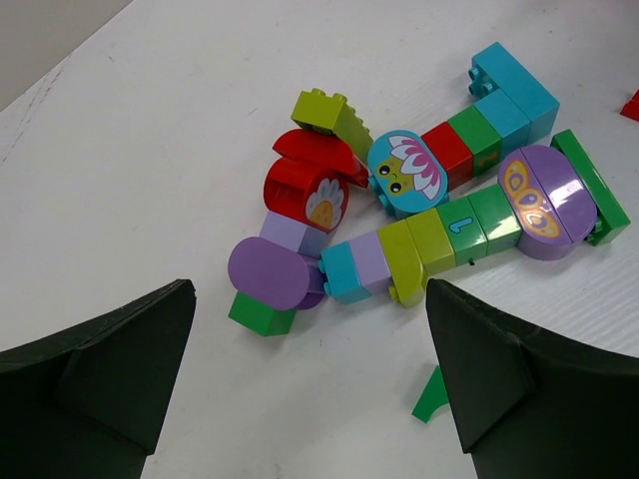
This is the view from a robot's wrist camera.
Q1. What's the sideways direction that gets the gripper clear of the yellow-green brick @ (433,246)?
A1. left

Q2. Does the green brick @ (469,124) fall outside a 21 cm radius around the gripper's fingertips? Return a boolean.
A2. False

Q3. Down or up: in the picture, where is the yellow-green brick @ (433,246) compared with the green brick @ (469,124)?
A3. down

